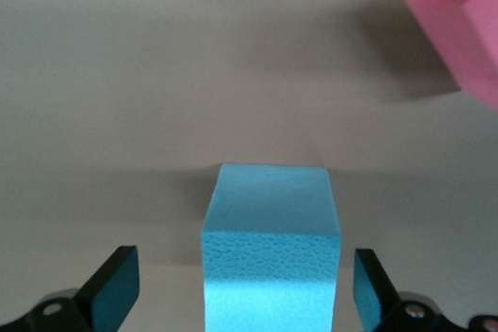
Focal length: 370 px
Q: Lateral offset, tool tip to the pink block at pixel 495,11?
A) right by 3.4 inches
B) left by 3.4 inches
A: A)
